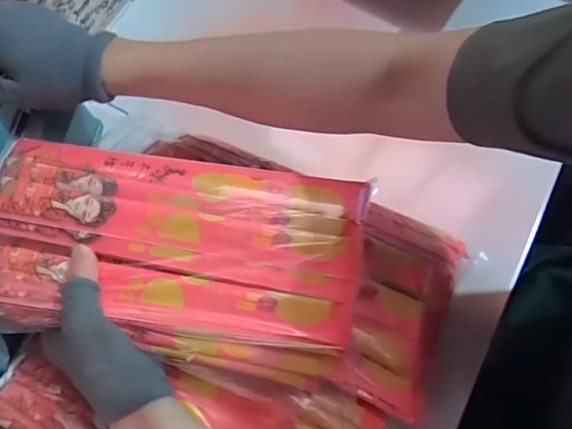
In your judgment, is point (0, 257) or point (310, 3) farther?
point (310, 3)

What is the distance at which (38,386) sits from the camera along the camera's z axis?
1.058 ft

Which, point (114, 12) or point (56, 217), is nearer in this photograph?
point (56, 217)

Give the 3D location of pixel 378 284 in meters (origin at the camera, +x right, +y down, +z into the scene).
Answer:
(0.072, 0.056, 0.370)

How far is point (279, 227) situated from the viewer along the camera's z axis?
0.321m

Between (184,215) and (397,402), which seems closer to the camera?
(184,215)

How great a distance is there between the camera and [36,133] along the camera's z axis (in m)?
0.368

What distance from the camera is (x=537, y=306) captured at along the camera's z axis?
49.8 cm

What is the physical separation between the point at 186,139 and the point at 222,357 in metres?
0.206

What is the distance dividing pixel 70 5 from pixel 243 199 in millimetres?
296

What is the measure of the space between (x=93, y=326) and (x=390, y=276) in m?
0.230

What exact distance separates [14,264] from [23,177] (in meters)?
0.064

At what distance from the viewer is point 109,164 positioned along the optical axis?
0.322 m

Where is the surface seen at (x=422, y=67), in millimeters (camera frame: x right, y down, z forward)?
(85, -93, 299)

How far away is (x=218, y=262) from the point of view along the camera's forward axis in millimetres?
313

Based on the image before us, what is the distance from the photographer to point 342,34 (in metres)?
0.312

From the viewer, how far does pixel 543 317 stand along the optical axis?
1.629 feet

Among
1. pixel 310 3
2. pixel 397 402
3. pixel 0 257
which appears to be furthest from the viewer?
pixel 310 3

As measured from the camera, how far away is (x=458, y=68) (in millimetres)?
265

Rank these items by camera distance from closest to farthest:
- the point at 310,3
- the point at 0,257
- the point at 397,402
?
the point at 0,257 → the point at 397,402 → the point at 310,3

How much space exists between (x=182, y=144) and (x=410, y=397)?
0.283 meters

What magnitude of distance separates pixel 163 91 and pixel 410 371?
0.934 ft

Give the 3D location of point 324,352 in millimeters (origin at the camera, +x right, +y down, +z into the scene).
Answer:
(26, 96, 319)
